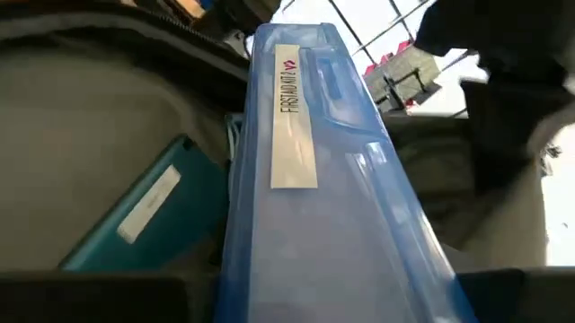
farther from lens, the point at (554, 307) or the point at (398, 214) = The point at (398, 214)
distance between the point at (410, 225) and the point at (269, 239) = 3.1 cm
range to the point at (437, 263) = 5.9 cm
